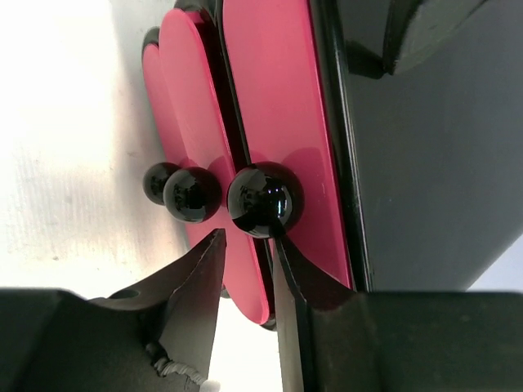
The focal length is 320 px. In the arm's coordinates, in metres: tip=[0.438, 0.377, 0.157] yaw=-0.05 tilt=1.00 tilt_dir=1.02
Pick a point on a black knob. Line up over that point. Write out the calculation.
Black knob: at (260, 200)
Spot straight below the gripper: (155, 213)
Gap right in the picture ~ -0.011 m, ignoring height (the point only appears right of the landing spot because of the viewpoint)
Gap up in the picture ~ 0.018 m
Picture right, in the arm's axes = (cos(yaw), sin(yaw)) = (cos(-0.05), sin(-0.05)) = (0.999, -0.050)
Picture up, in the arm's axes = (-sin(yaw), cos(yaw)) = (0.050, 0.999)
Move = gap right * picture right + gap up * picture up = -0.011 * (0.999, -0.050) + 0.018 * (0.050, 0.999) = (-0.010, 0.019) m
Target = tip + move = (0.438, 0.377) + (-0.010, 0.019) = (0.428, 0.396) m
Length of the move = sqrt((-0.010)**2 + 0.019**2) = 0.021 m
Already lined up (within 0.02 m)? 0.021 >= 0.02, so no
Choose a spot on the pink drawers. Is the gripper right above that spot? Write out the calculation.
Pink drawers: at (278, 98)
Spot straight below the gripper: (155, 213)
Gap right in the picture ~ -0.005 m, ignoring height (the point only appears right of the landing spot because of the viewpoint)
Gap up in the picture ~ 0.057 m
Picture right, in the arm's axes = (cos(yaw), sin(yaw)) = (cos(-0.05), sin(-0.05)) = (0.999, -0.050)
Picture up, in the arm's axes = (-sin(yaw), cos(yaw)) = (0.050, 0.999)
Move = gap right * picture right + gap up * picture up = -0.005 * (0.999, -0.050) + 0.057 * (0.050, 0.999) = (-0.002, 0.057) m
Target = tip + move = (0.438, 0.377) + (-0.002, 0.057) = (0.436, 0.434) m
Length of the move = sqrt((-0.002)**2 + 0.057**2) = 0.057 m
Lined up (within 0.02 m)? 0.057 >= 0.02, so no
